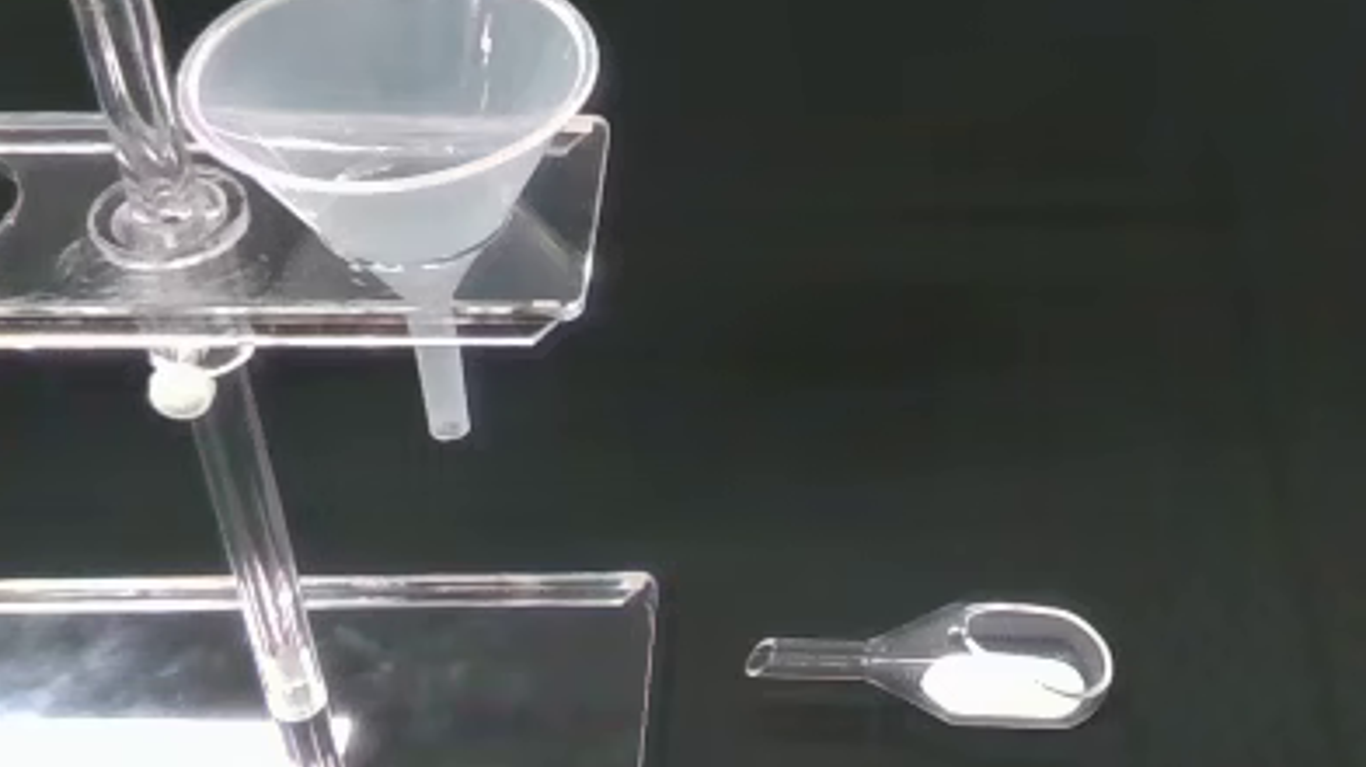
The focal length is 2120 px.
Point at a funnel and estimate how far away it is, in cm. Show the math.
Location: (388, 92)
Opposite edges: (324, 241), (588, 29)
Size in the image = √((588 − 324)² + (241 − 29)²) = 339 px
Real size ≈ 7.6 cm
Distance = focal length × real size / size in the image = 2120 × 7.6 / 339 = 47.5 cm
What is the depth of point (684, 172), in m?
0.810
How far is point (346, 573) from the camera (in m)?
0.651
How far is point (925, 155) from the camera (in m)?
0.823
